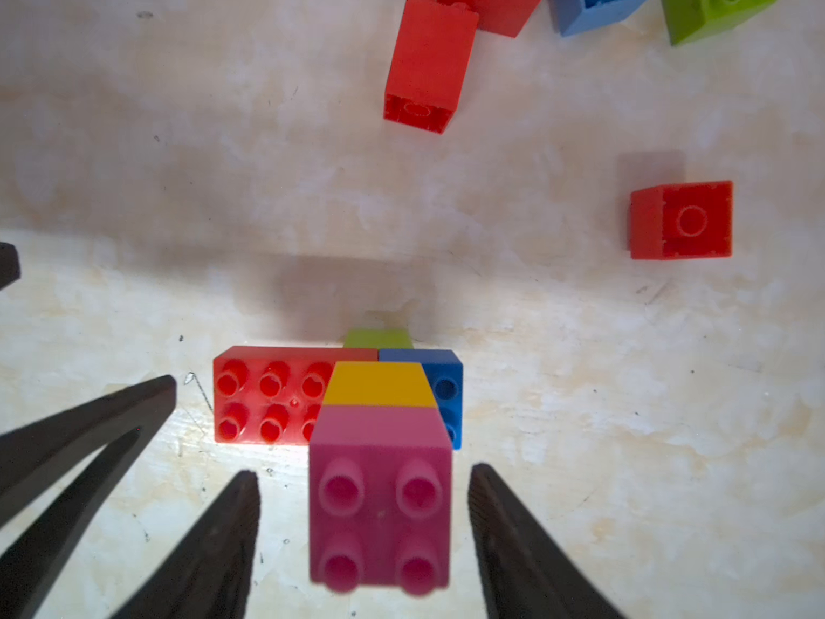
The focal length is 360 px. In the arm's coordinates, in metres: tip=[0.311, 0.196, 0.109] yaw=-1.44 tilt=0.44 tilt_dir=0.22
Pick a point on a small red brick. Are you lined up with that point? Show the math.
Small red brick: pixel (680, 220)
Spot straight below the gripper: (366, 489)
Error right in the picture ≈ 0.140 m
Error up in the picture ≈ 0.076 m
Picture right, in the arm's axes = (cos(yaw), sin(yaw)) = (cos(-1.44), sin(-1.44)) = (0.130, -0.991)
Picture up, in the arm's axes = (-sin(yaw), cos(yaw)) = (0.991, 0.130)
Move = error right × picture right + error up × picture up = 0.140 × (0.130, -0.991) + 0.076 × (0.991, 0.130) = (0.094, -0.129) m
New position = tip + move = (0.311, 0.196) + (0.094, -0.129) = (0.405, 0.067) m
Distance to move = √(0.094² + (-0.129)²) = 0.160 m
Lined up (within 0.02 m)? 0.160 ≥ 0.02, so no
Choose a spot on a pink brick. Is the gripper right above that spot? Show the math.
Pink brick: pixel (379, 510)
Spot straight below the gripper: (366, 489)
Error right in the picture ≈ 0.004 m
Error up in the picture ≈ 0.007 m, ignoring height (the point only appears below the landing spot because of the viewpoint)
Picture right, in the arm's axes = (cos(yaw), sin(yaw)) = (cos(-1.44), sin(-1.44)) = (0.130, -0.991)
Picture up, in the arm's axes = (-sin(yaw), cos(yaw)) = (0.991, 0.130)
Move = error right × picture right + error up × picture up = 0.004 × (0.130, -0.991) + 0.007 × (0.991, 0.130) = (0.007, -0.003) m
New position = tip + move = (0.311, 0.196) + (0.007, -0.003) = (0.318, 0.193) m
Distance to move = √(0.007² + (-0.003)²) = 0.008 m
Lined up (within 0.02 m)? 0.008 < 0.02, so yes
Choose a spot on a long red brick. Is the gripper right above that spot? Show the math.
Long red brick: pixel (268, 398)
Spot straight below the gripper: (366, 489)
Error right in the picture ≈ -0.039 m
Error up in the picture ≈ 0.008 m
Picture right, in the arm's axes = (cos(yaw), sin(yaw)) = (cos(-1.44), sin(-1.44)) = (0.130, -0.991)
Picture up, in the arm's axes = (-sin(yaw), cos(yaw)) = (0.991, 0.130)
Move = error right × picture right + error up × picture up = -0.039 × (0.130, -0.991) + 0.008 × (0.991, 0.130) = (0.003, 0.040) m
New position = tip + move = (0.311, 0.196) + (0.003, 0.040) = (0.314, 0.236) m
Distance to move = √(0.003² + 0.040²) = 0.040 m
Lined up (within 0.02 m)? 0.040 ≥ 0.02, so no
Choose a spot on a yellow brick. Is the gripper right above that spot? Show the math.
Yellow brick: pixel (377, 384)
Spot straight below the gripper: (366, 489)
Error right in the picture ≈ 0.003 m
Error up in the picture ≈ 0.021 m
Picture right, in the arm's axes = (cos(yaw), sin(yaw)) = (cos(-1.44), sin(-1.44)) = (0.130, -0.991)
Picture up, in the arm's axes = (-sin(yaw), cos(yaw)) = (0.991, 0.130)
Move = error right × picture right + error up × picture up = 0.003 × (0.130, -0.991) + 0.021 × (0.991, 0.130) = (0.021, 0.000) m
New position = tip + move = (0.311, 0.196) + (0.021, 0.000) = (0.332, 0.196) m
Distance to move = √(0.021² + 0.000²) = 0.021 m
Lined up (within 0.02 m)? 0.021 ≥ 0.02, so no
